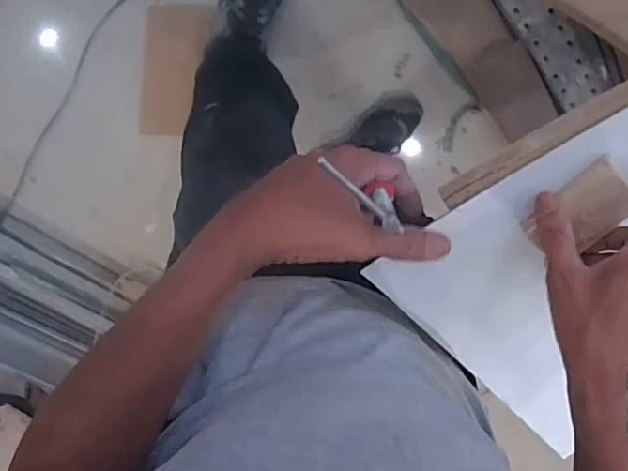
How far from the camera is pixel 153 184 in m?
1.272

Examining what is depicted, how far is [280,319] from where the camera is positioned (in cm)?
45.2

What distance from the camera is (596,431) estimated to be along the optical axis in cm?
35.2

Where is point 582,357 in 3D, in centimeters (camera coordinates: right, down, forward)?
(18.7, 8.0, 36.4)

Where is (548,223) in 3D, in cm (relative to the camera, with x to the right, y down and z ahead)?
(17.1, -1.4, 40.3)

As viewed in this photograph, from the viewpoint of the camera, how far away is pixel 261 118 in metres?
0.668

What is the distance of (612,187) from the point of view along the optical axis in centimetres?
38.6

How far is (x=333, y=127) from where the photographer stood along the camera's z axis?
4.270 feet

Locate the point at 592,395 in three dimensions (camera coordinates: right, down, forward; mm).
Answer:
(194, 106, 357)

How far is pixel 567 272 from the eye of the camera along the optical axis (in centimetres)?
38.1

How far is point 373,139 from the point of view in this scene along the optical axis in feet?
4.033

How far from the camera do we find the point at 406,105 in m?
1.275
